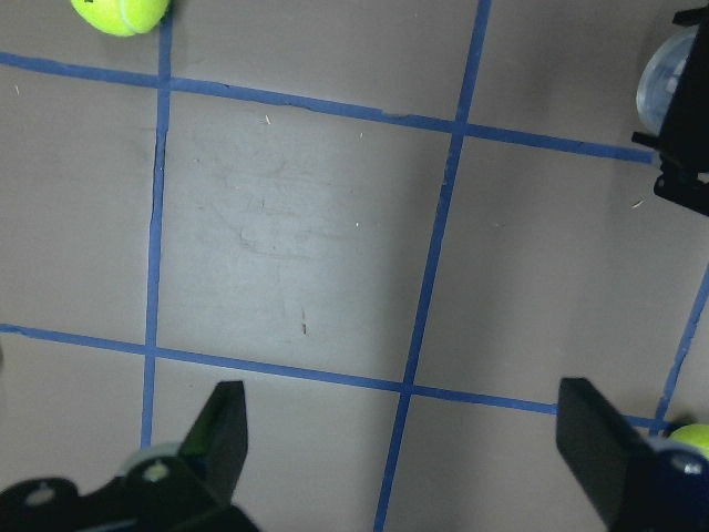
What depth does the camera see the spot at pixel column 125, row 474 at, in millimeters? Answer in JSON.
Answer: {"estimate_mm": 99}
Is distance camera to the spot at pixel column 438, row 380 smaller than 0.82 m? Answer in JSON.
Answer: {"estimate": true}
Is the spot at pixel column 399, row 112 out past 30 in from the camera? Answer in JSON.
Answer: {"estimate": false}
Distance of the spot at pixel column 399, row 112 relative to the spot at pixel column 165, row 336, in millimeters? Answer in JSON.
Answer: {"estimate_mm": 287}
